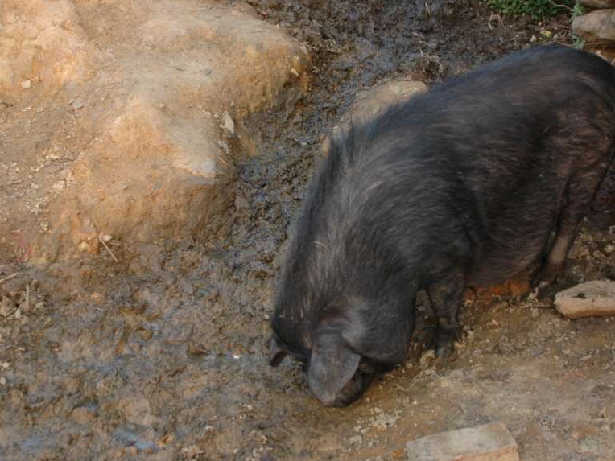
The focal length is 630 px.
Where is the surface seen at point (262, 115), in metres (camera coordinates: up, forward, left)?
(0.99, 5.48, 0.39)

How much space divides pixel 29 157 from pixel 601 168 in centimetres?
403

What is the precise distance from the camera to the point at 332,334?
3.33m

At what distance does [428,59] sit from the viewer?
597 cm

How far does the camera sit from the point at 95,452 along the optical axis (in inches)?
136

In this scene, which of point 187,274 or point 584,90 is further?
point 187,274

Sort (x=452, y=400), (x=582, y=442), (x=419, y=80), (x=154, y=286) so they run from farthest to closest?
1. (x=419, y=80)
2. (x=154, y=286)
3. (x=452, y=400)
4. (x=582, y=442)

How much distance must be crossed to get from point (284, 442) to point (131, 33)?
3848mm

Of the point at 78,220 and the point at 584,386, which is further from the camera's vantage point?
the point at 78,220

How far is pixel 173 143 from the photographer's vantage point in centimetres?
479

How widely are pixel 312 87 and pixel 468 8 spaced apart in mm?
1978

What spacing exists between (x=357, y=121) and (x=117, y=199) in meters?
1.86

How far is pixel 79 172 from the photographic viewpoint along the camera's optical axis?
4.63m

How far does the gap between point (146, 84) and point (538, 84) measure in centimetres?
296

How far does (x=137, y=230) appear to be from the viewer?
458 cm

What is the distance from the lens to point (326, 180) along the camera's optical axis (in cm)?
354

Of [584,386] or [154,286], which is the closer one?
[584,386]

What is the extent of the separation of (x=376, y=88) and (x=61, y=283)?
3187 millimetres

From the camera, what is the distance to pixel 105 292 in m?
4.31

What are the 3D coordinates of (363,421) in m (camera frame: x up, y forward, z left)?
(-1.08, 3.52, -0.31)

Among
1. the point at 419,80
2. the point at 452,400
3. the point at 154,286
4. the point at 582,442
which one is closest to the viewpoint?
the point at 582,442

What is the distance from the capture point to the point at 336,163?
3.56 meters

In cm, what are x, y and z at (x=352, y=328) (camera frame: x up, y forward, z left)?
(-52, 334, -24)
